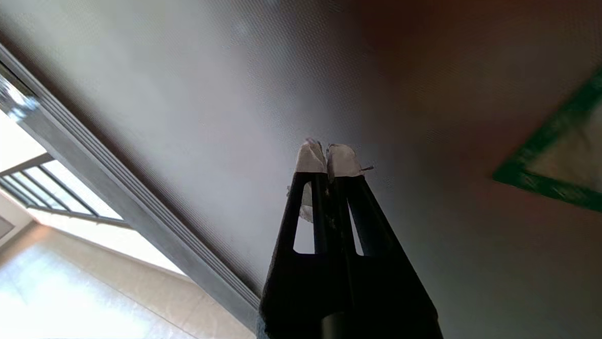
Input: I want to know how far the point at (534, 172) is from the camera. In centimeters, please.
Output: The camera sees the point at (534, 172) at a depth of 27.4 cm.
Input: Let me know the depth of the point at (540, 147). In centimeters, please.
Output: In camera coordinates, the point at (540, 147) has a depth of 25.7 cm.
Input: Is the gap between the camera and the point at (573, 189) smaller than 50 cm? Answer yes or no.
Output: Yes
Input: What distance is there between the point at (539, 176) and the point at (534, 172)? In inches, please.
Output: The Euclidean distance from the point at (539, 176) to the point at (534, 172) measures 0.2 in.
